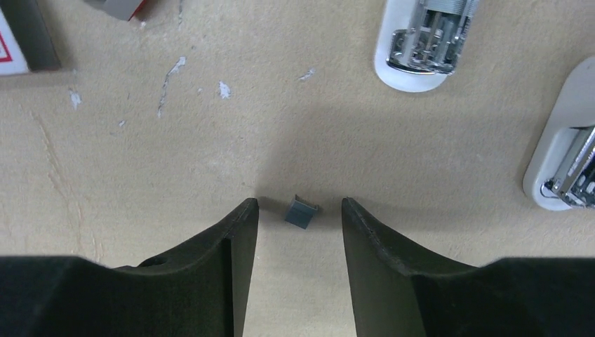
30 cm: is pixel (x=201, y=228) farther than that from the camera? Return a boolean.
False

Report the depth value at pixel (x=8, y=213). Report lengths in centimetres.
17 cm

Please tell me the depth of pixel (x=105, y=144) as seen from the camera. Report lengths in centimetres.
15 cm

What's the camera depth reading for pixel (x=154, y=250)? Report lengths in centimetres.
17 cm

